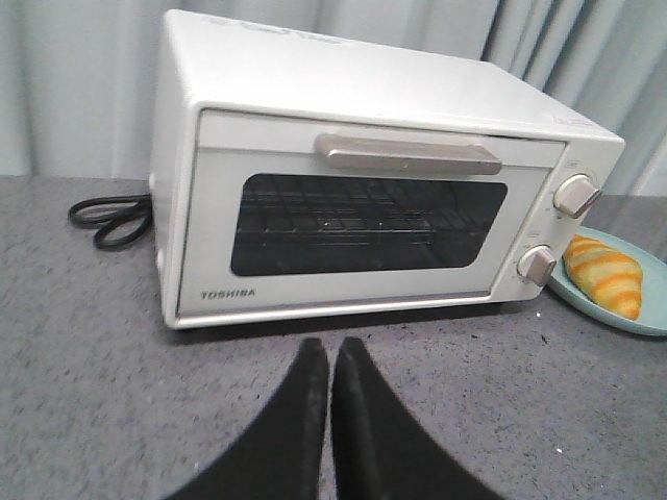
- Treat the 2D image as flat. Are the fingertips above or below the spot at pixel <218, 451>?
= above
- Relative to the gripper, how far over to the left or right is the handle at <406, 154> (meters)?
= right: 0.052
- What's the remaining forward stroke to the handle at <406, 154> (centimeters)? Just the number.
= 23.6
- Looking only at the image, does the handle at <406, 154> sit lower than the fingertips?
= no
